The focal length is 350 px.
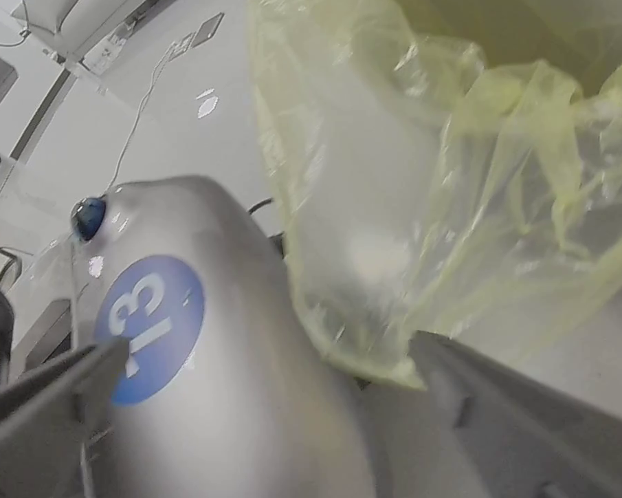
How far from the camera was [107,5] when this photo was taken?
59.62 inches

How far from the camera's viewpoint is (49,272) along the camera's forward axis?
327mm

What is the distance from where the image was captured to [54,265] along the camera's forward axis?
32.1 centimetres

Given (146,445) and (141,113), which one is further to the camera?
(141,113)

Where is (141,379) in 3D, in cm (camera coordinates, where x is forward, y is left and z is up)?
(18.5, 9.1, -7.6)

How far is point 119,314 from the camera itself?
0.707 ft

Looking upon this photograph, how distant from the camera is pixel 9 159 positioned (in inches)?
107.54

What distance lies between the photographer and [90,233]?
0.886 feet

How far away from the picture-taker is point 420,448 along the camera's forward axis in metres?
0.323

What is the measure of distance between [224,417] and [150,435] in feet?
0.153

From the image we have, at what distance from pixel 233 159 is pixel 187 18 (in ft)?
3.505

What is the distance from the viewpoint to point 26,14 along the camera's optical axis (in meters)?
1.677

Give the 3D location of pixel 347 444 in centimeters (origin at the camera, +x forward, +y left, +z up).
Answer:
(15.9, -1.8, -9.0)

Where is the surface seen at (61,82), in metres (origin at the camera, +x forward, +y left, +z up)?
(2.869, 2.629, 1.644)

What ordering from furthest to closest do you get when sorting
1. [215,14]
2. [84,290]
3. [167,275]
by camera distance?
[215,14] > [84,290] > [167,275]

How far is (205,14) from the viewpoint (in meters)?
1.134

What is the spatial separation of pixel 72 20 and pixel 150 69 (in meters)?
1.228

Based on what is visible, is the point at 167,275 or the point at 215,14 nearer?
the point at 167,275

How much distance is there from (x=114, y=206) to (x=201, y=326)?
161mm

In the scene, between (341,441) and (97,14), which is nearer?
(341,441)

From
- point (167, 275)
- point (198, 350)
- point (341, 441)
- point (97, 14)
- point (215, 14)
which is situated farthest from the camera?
point (97, 14)

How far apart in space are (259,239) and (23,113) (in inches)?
158.26

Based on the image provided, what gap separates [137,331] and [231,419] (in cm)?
8.4
